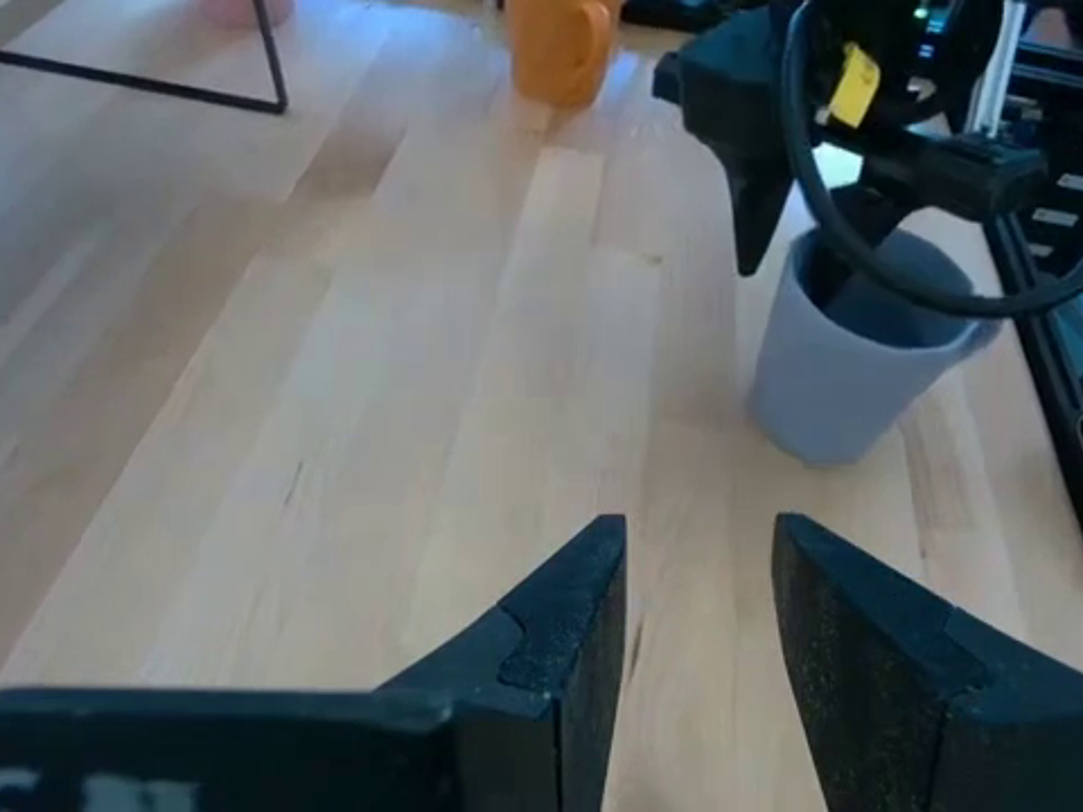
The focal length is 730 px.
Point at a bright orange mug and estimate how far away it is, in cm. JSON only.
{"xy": [569, 37], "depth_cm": 51.4}
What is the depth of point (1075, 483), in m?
0.411
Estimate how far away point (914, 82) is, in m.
0.308
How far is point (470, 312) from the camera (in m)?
0.418
